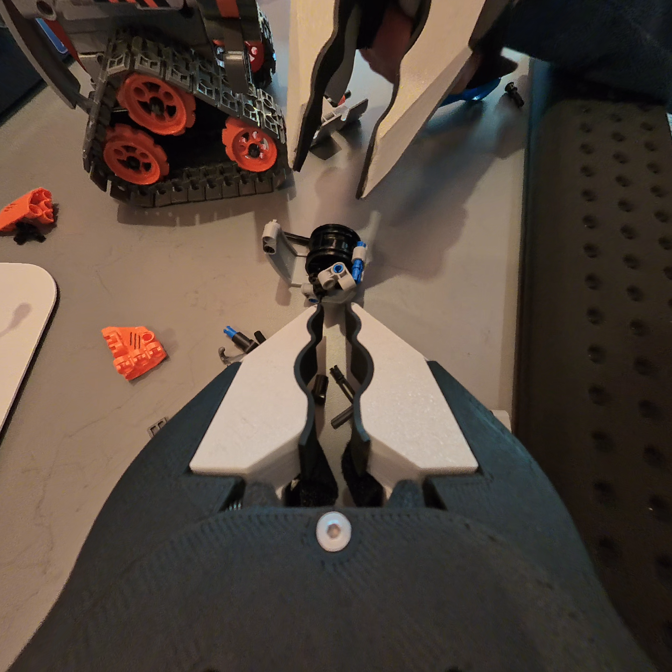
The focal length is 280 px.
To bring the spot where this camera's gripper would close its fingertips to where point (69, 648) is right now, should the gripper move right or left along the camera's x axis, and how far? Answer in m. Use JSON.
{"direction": "left", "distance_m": 0.036}

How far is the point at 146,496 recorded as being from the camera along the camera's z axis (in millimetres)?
58

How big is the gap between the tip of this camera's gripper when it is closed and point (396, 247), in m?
0.074

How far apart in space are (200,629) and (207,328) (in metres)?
0.153

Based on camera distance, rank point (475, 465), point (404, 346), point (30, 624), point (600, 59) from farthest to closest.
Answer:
point (600, 59), point (30, 624), point (404, 346), point (475, 465)

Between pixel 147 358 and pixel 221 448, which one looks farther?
pixel 147 358

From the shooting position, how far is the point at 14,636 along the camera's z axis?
12.2cm

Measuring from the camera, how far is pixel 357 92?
0.250 metres

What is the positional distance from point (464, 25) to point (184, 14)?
0.132m

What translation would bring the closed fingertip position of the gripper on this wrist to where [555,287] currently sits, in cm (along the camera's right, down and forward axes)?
(12.5, -1.2, 1.0)

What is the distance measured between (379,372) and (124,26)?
8.55 inches

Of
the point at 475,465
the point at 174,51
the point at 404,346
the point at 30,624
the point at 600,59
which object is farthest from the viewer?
the point at 600,59

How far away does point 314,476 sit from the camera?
0.470ft

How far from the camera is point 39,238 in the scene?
0.192 metres

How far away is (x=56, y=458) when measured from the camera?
147 mm

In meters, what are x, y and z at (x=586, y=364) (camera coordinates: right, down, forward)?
(0.128, 0.015, 0.144)

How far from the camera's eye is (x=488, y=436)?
70 millimetres

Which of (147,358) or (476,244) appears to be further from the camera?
(476,244)

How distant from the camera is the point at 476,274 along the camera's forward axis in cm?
18.6

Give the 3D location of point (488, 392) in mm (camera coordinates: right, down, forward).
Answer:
(86, 32, 159)

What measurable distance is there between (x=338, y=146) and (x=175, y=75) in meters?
0.120

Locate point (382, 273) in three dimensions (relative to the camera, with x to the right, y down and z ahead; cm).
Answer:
(3.1, -4.1, 18.7)

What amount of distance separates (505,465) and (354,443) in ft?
0.117

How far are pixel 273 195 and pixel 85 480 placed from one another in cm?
20.6

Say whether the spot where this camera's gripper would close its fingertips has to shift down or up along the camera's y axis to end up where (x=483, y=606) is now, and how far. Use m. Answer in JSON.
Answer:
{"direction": "down", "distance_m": 0.055}

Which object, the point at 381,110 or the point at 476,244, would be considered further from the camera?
the point at 381,110

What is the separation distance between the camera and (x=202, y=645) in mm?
38
